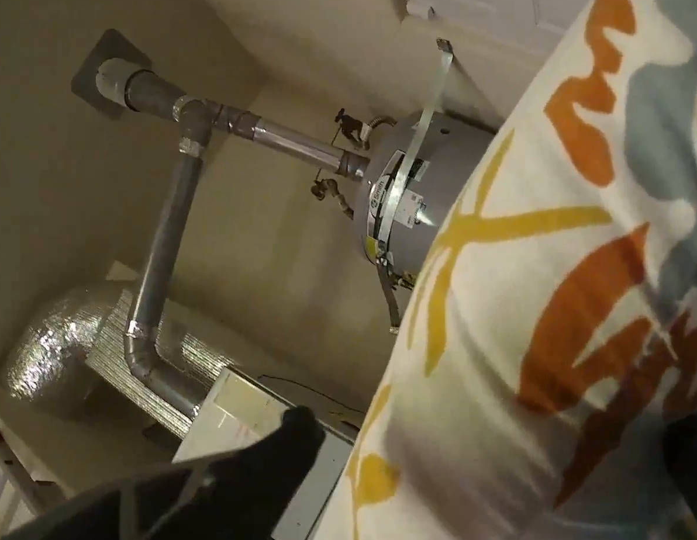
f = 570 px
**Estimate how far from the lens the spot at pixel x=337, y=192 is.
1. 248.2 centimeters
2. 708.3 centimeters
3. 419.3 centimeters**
1. 248.2 centimeters

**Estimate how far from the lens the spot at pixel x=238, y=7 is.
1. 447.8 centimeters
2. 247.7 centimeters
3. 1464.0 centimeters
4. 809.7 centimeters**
2. 247.7 centimeters

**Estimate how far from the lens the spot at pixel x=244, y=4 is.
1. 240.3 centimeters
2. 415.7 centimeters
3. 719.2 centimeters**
1. 240.3 centimeters

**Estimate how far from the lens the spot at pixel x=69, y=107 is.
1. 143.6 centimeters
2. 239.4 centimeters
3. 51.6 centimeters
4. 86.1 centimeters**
2. 239.4 centimeters

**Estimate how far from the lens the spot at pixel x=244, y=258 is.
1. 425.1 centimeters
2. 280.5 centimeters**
2. 280.5 centimeters

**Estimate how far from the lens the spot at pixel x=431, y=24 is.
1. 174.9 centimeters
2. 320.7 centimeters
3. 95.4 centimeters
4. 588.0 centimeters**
1. 174.9 centimeters

